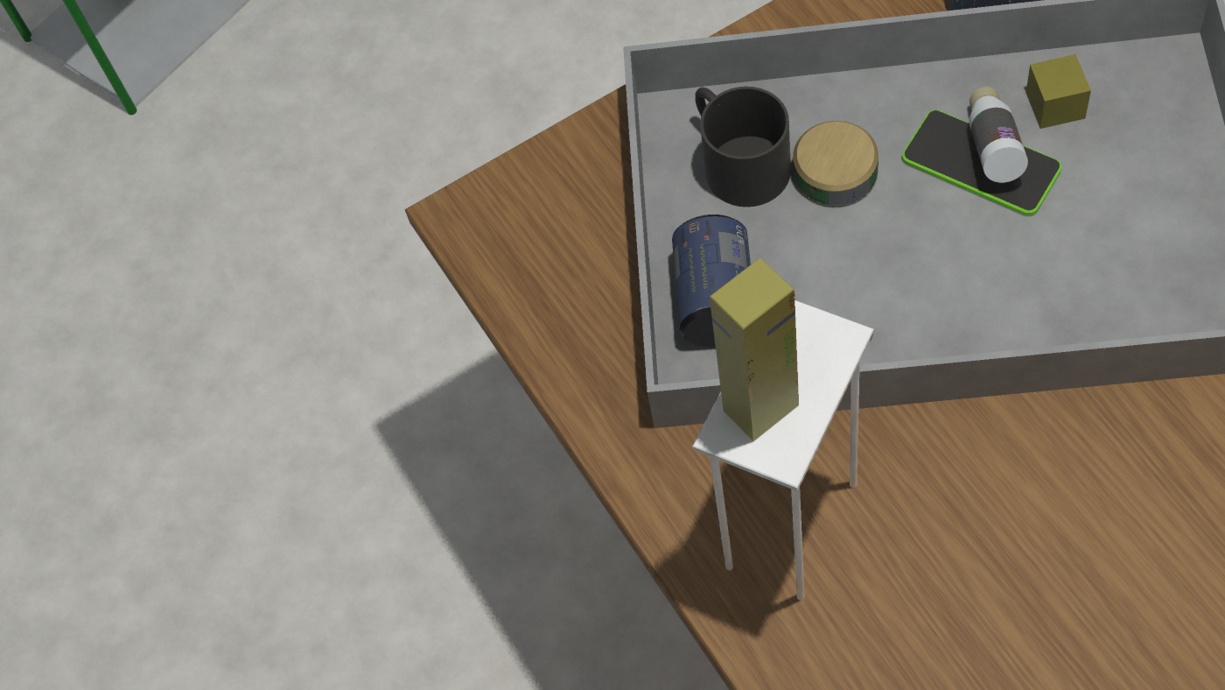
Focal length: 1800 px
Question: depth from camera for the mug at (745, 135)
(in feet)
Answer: 6.1

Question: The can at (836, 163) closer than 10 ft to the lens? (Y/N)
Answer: Y

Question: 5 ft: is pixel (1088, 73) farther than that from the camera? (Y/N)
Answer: Y

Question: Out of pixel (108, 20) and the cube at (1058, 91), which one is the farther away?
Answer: pixel (108, 20)

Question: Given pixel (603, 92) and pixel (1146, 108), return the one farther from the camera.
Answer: pixel (603, 92)

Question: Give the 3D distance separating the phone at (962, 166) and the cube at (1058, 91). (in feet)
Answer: 0.4

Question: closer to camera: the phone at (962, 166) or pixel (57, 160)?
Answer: phone at (962, 166)

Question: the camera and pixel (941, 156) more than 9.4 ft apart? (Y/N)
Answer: N

